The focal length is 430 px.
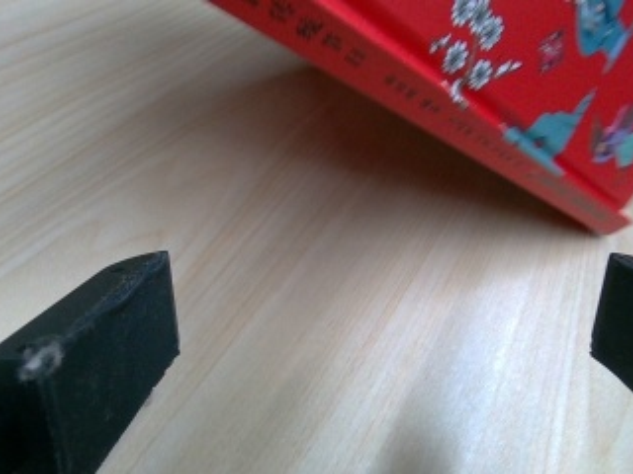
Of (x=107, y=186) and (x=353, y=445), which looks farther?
(x=107, y=186)

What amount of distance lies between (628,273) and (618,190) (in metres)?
0.121

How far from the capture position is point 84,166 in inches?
6.99

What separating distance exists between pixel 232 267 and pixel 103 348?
94 mm

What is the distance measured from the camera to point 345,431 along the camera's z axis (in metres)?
0.128

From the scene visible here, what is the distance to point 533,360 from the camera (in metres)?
0.146

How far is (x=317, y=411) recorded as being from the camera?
0.130 metres

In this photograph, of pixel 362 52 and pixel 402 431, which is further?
pixel 402 431

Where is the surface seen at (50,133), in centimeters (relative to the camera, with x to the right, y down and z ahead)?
(-11.1, -4.3, 18.6)

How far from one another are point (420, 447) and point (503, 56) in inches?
4.58

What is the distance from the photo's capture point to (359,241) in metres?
0.169

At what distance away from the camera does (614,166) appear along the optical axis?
160 millimetres

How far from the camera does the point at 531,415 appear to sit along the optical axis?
0.443ft

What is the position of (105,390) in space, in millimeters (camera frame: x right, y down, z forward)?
(-30, 22, 64)

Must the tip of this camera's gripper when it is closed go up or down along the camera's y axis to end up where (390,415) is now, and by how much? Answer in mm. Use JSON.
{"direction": "down", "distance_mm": 48}

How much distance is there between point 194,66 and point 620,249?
222 mm

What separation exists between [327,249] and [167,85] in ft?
0.391

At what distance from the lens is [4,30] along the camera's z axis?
0.225m

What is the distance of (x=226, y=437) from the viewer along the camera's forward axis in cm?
12.4

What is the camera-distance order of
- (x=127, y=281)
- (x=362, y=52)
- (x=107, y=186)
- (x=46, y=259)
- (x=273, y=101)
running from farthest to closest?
(x=273, y=101), (x=107, y=186), (x=46, y=259), (x=362, y=52), (x=127, y=281)

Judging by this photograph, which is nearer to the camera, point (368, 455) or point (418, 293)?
point (368, 455)

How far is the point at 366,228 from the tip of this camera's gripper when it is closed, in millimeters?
62

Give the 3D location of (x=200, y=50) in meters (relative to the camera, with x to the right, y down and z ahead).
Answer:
(-0.061, -0.100, 0.234)

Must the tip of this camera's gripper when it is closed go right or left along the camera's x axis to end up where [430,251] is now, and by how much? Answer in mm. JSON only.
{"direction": "right", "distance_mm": 28}

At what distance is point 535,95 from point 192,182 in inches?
5.10

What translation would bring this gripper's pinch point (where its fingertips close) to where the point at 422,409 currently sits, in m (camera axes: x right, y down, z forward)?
(0.016, 0.047, 0.021)

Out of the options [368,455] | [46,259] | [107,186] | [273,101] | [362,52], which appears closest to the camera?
[362,52]
